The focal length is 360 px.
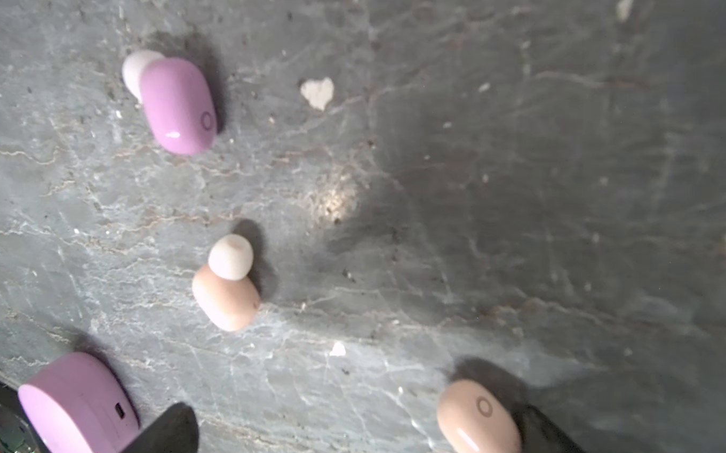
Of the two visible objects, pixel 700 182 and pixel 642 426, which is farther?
pixel 642 426

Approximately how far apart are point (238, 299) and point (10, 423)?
0.27 m

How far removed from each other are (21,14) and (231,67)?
3.01 inches

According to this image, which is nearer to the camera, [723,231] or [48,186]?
[723,231]

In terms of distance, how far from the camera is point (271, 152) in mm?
93

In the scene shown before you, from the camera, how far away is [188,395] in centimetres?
15.8

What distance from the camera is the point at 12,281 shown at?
0.18 m

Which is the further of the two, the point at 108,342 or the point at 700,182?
the point at 108,342

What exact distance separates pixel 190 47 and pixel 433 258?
0.08m

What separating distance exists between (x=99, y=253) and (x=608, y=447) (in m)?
0.18

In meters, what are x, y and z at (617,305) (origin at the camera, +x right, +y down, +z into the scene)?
(0.054, 0.016, 0.077)

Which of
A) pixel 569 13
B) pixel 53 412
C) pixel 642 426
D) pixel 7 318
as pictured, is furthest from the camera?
pixel 7 318

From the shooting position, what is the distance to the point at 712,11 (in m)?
0.06

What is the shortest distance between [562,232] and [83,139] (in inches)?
5.64

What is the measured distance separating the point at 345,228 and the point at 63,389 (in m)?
0.16

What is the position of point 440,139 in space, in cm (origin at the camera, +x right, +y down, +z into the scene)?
(1.6, -1.7, 7.6)

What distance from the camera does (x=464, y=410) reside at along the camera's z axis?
0.308 ft

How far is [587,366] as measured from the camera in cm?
8.6

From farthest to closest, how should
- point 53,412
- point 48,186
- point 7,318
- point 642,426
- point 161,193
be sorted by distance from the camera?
point 7,318 → point 53,412 → point 48,186 → point 161,193 → point 642,426

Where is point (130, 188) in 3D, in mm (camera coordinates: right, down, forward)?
(-78, -12, 118)

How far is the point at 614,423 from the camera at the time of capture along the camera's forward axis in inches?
3.50

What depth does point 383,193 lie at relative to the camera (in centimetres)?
8.6

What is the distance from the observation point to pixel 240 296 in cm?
10.4
